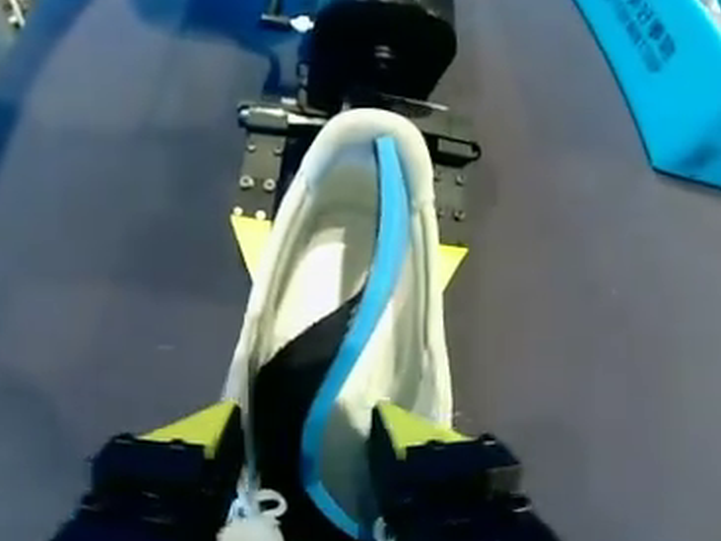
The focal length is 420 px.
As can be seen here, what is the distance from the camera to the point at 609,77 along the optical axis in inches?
13.70

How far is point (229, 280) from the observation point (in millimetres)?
234

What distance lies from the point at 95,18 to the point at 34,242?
0.239m

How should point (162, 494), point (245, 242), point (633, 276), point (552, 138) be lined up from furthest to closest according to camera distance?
point (552, 138)
point (633, 276)
point (245, 242)
point (162, 494)

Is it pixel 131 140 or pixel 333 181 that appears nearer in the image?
pixel 333 181

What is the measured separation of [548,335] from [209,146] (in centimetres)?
25.9

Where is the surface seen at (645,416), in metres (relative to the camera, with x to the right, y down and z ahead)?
(0.219, 0.110, 0.246)

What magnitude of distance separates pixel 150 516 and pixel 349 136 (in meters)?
0.127

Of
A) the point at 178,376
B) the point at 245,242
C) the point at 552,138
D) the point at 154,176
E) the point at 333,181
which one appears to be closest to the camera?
the point at 333,181

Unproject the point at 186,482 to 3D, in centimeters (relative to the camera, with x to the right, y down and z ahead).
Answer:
(-3.5, 4.6, 7.4)

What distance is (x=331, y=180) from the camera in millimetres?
157

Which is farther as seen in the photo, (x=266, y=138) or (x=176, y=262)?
(x=176, y=262)

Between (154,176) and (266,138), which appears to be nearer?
(266,138)

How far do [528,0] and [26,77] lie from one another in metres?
0.527

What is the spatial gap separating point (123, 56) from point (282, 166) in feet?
0.699

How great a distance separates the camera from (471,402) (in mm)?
234

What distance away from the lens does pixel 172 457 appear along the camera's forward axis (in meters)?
0.080

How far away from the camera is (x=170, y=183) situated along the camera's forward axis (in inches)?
9.67

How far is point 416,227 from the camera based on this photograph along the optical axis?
158 mm

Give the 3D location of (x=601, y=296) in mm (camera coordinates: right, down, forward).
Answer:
(178, 20, 267)

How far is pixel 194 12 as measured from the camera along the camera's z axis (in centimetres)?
29.7

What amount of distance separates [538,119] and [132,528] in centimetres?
35.9

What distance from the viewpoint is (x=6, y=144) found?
0.771 ft
